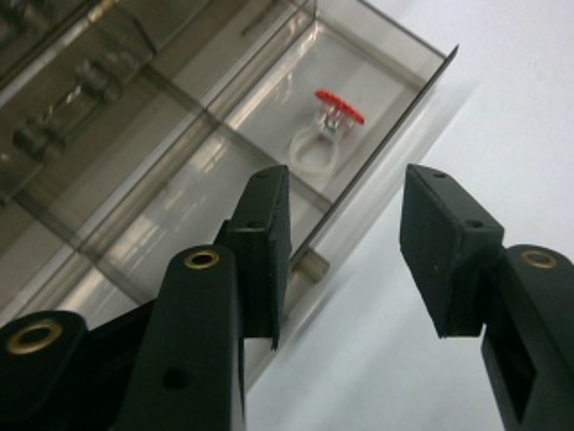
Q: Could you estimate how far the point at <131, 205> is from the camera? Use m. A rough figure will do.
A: 0.17
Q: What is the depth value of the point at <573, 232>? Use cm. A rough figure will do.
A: 16
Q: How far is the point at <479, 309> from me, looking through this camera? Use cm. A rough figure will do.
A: 8
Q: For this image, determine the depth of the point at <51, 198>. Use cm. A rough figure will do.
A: 17
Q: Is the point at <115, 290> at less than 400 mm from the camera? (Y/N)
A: Y
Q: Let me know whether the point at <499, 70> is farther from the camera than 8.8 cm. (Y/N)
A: Y
